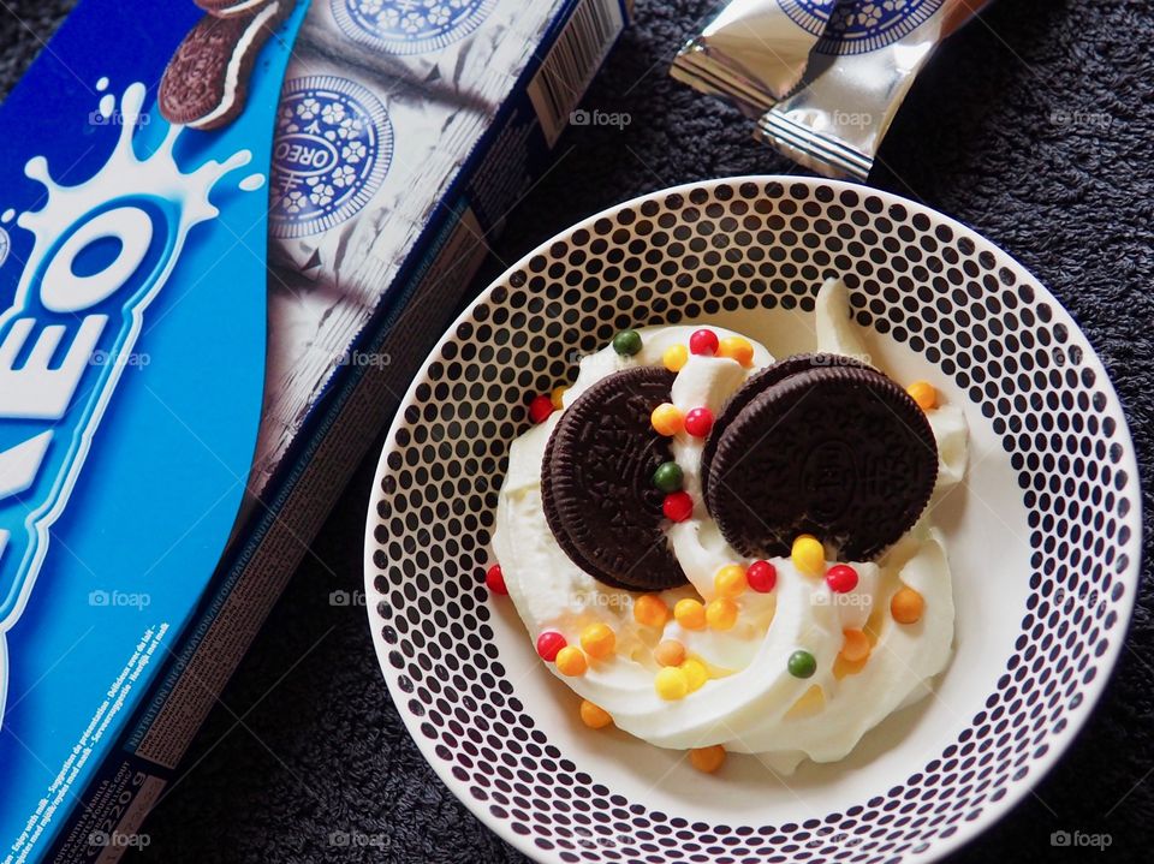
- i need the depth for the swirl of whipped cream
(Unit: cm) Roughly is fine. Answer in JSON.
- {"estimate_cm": 31}
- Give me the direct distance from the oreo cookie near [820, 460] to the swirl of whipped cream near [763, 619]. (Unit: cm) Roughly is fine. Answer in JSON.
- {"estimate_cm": 3}
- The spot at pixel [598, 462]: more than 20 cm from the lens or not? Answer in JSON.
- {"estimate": true}
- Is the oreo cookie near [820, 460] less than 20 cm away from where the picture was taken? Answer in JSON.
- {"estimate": false}
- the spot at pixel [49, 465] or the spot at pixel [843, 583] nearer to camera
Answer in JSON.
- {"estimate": "spot at pixel [843, 583]"}
